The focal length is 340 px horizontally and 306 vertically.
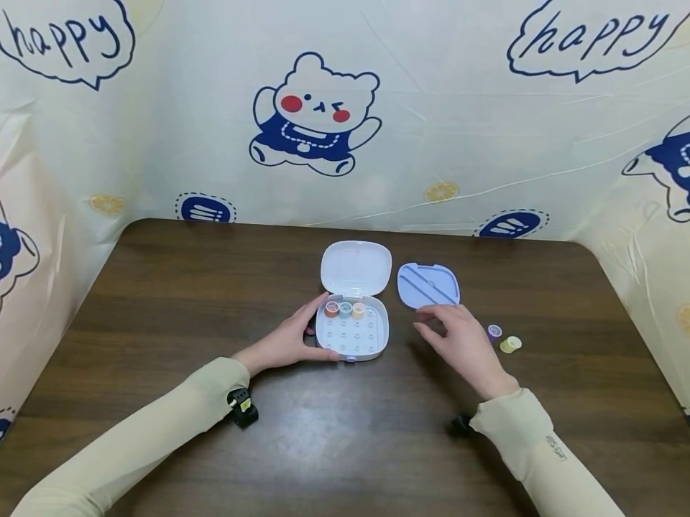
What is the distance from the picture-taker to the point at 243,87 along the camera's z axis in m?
0.45

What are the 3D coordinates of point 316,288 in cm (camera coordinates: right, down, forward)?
(-5.4, 6.3, 64.2)

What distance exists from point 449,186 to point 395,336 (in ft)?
1.03

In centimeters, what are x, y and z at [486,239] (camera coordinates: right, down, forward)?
(33.1, -4.9, 80.3)

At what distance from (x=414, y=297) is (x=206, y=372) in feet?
1.24

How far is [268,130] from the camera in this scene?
51.1cm

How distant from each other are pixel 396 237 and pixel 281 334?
0.39 metres

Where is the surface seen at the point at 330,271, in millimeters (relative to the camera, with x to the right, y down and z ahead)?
(-24, 25, 573)

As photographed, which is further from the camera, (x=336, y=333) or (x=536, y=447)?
(x=336, y=333)

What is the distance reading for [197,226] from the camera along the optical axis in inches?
28.77

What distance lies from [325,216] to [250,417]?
426mm

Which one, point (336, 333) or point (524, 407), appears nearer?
point (524, 407)

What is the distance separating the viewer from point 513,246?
0.80m

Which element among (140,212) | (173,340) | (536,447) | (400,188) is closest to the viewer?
(536,447)

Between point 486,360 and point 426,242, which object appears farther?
point 426,242

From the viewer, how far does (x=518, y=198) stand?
0.65 meters

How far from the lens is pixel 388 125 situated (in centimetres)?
50.3

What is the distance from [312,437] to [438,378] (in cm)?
22.1

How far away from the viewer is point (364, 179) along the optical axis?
0.60 metres

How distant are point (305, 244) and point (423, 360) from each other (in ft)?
1.14

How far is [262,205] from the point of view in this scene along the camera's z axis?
2.215ft

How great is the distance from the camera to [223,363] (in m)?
0.44

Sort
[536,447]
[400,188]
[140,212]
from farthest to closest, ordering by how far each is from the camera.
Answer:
[140,212]
[400,188]
[536,447]
